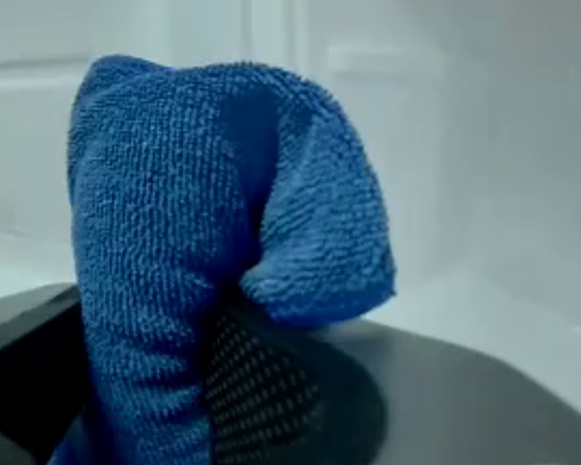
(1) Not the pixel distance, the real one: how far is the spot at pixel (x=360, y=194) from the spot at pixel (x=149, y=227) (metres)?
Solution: 0.052 meters
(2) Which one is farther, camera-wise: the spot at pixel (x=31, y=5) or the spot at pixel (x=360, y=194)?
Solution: the spot at pixel (x=31, y=5)
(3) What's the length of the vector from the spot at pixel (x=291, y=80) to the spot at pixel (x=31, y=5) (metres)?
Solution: 0.180 meters
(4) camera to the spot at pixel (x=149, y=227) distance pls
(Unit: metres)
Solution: 0.075 meters
